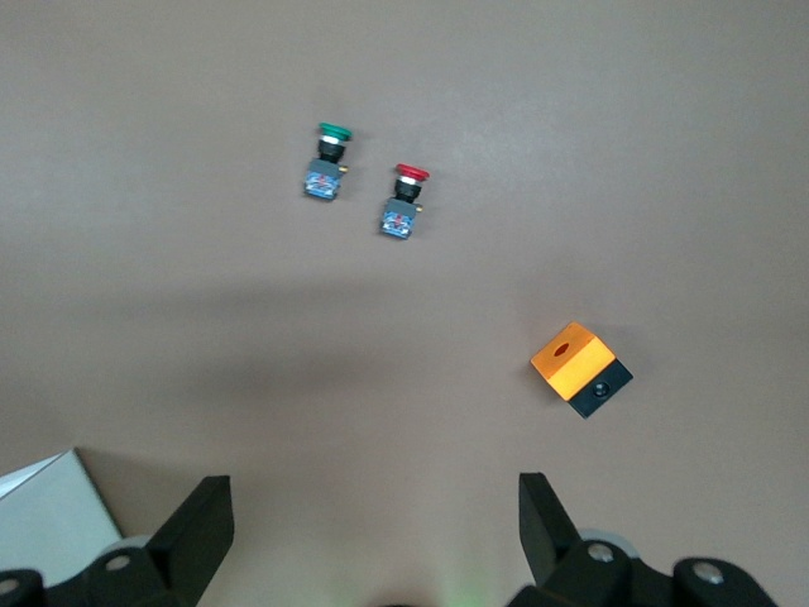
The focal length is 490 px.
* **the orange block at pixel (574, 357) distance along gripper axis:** 36cm
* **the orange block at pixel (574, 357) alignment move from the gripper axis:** right: 19cm and down: 4cm
